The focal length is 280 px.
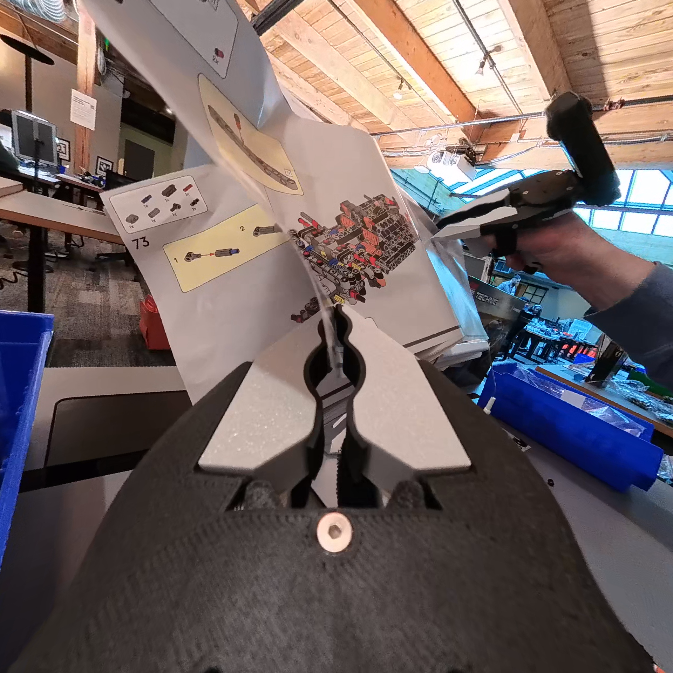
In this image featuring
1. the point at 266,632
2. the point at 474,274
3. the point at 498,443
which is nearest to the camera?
the point at 266,632

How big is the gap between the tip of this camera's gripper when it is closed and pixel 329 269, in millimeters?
37

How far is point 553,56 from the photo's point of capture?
2.823 metres

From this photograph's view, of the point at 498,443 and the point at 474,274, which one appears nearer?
the point at 498,443

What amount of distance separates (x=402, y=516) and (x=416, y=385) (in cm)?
4.0

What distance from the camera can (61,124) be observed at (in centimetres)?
450.1

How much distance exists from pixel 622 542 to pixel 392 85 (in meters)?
5.653

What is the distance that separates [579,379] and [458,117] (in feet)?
13.646

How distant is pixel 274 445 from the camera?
2.68 inches

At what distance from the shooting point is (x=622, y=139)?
3.193 metres

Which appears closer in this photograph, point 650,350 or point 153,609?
point 153,609

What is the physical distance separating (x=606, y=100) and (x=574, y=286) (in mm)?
4787

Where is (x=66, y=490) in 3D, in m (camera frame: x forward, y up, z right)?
(0.211, -0.115, -0.201)

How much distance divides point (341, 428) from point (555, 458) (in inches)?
18.32

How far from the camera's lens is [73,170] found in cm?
457.4

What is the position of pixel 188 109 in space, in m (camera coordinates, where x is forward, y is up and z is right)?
(0.098, 0.078, -0.051)

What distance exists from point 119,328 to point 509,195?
2381mm

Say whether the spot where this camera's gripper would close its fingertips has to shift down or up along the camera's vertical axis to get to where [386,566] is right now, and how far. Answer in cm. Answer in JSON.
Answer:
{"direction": "down", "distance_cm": 5.2}

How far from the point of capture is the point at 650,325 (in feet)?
0.984

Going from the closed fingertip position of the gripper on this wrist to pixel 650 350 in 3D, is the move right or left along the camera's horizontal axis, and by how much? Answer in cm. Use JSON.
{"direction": "right", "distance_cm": 34.1}

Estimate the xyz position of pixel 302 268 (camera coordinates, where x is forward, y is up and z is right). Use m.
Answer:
(0.179, 0.043, -0.021)

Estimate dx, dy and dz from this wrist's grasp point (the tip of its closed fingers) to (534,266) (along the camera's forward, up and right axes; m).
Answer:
(0.227, 0.078, 0.265)

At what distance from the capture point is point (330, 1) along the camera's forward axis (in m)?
3.129

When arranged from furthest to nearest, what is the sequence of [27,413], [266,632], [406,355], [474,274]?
[474,274], [27,413], [406,355], [266,632]

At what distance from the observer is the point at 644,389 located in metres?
1.994

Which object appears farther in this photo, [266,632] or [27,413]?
[27,413]

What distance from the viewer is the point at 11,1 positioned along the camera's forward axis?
12.262 ft
